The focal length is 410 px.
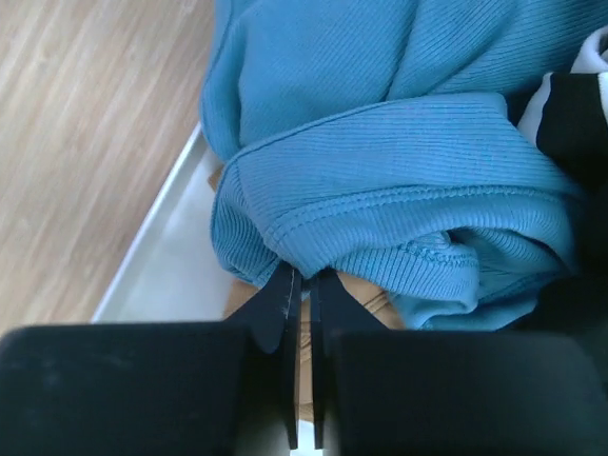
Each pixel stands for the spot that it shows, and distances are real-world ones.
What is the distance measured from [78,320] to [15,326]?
3.6cm

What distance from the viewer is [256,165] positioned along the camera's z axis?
0.446 ft

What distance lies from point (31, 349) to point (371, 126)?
0.111m

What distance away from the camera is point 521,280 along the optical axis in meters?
0.141

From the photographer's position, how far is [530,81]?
0.424 ft

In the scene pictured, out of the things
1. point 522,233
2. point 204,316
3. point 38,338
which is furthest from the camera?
point 204,316

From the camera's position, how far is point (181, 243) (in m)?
0.241

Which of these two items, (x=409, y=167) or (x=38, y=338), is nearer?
(x=38, y=338)

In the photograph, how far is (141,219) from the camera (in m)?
0.244

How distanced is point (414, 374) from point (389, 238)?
8.9cm

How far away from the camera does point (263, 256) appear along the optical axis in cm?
15.2

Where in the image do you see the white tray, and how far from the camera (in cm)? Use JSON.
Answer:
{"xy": [156, 252], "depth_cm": 24.3}

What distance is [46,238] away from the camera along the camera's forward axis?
243 mm

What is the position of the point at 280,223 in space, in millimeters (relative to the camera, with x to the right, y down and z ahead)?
(-7, -1, 126)

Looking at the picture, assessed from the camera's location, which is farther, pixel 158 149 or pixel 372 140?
pixel 158 149

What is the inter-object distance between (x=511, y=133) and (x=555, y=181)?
0.020 metres

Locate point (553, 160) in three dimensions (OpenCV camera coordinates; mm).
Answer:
(75, -20, 120)

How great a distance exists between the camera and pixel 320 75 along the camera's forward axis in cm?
14.2
